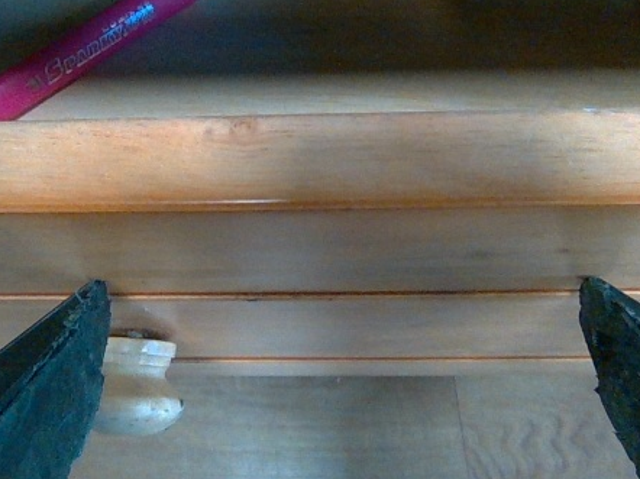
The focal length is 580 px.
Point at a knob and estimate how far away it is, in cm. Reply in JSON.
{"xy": [141, 385], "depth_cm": 10.8}
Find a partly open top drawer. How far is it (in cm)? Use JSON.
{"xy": [259, 165], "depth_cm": 7.5}
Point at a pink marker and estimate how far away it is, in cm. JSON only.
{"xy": [65, 58], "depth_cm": 21.5}
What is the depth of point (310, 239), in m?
0.083
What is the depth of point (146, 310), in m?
0.112
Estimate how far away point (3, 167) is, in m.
0.078
